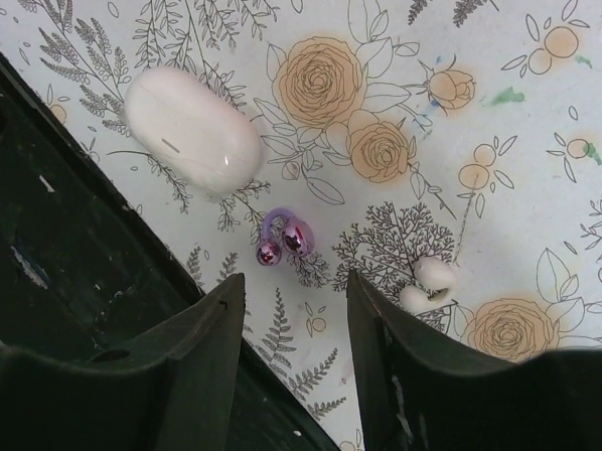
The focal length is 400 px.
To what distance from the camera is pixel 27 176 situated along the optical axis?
22.0cm

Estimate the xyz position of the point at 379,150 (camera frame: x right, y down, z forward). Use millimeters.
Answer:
(35, -34, 180)

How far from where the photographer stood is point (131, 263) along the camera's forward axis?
21.9 cm

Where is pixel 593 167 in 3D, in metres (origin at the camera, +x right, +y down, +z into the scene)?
(0.122, -0.024, 0.165)

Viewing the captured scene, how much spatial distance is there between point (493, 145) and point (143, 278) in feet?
0.619

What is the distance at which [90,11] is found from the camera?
19.2 centimetres

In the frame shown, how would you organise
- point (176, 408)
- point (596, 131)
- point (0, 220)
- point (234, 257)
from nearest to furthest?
point (176, 408)
point (596, 131)
point (234, 257)
point (0, 220)

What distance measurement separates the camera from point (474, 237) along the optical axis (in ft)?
0.587

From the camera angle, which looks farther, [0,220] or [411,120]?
[0,220]

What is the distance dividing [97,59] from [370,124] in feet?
0.456

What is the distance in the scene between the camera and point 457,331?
0.619 ft

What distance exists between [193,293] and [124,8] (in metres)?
0.146

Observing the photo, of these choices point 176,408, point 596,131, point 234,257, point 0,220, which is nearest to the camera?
point 176,408

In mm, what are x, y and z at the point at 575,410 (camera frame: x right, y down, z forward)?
(22, 15, 32)

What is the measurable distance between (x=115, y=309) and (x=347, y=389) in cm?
13.8

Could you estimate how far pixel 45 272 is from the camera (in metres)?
0.228

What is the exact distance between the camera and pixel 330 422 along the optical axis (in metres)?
0.211

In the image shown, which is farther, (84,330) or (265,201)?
(84,330)

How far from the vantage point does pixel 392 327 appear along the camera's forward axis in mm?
91

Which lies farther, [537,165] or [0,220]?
[0,220]

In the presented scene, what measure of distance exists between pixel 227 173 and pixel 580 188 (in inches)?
5.96

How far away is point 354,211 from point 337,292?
1.62 inches

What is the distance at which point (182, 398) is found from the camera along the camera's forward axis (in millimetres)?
71
